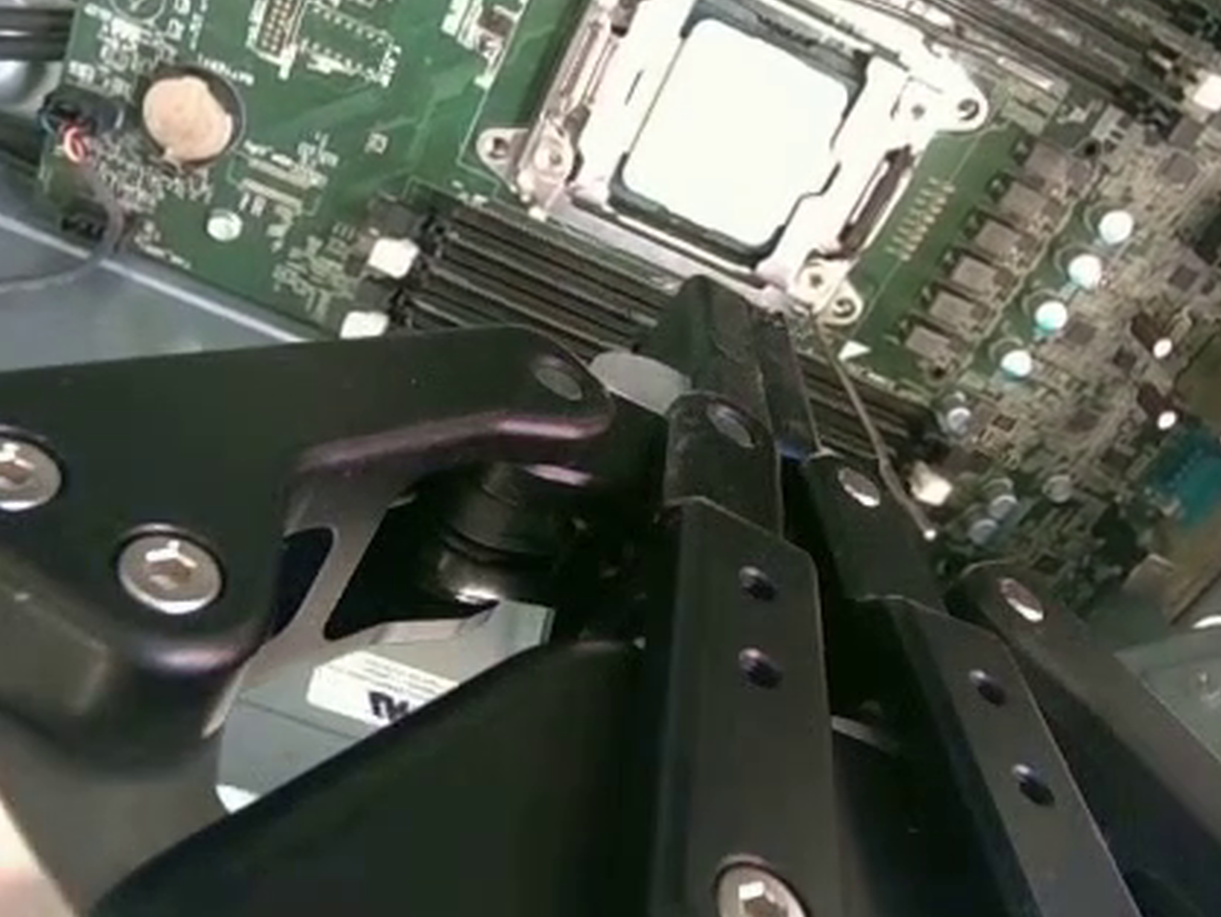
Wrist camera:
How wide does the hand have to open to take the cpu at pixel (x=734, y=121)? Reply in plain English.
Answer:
roughly 0.043 m
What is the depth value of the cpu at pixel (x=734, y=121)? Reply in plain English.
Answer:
The camera is 0.262 m from the cpu at pixel (x=734, y=121).
